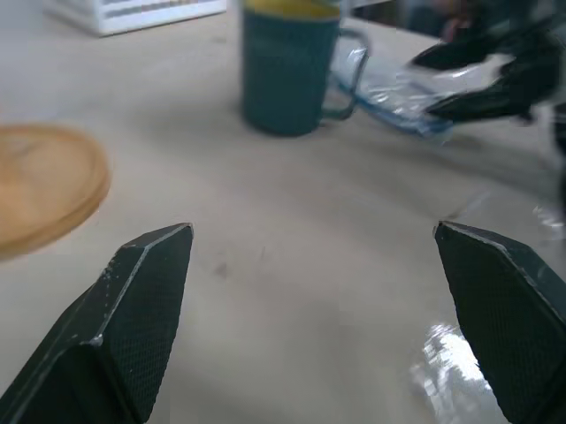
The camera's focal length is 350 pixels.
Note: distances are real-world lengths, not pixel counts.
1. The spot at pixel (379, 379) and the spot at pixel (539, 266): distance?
~92 mm
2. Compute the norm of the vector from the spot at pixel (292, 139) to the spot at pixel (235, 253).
~132 mm
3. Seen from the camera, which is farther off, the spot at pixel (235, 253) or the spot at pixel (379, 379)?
the spot at pixel (235, 253)
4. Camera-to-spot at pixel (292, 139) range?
~282 mm
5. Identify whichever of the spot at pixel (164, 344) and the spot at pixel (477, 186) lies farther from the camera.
the spot at pixel (477, 186)
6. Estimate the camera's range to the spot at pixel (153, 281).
~74 mm
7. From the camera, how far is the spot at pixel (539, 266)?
~68 mm
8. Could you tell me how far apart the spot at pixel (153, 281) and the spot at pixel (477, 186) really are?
~253 mm
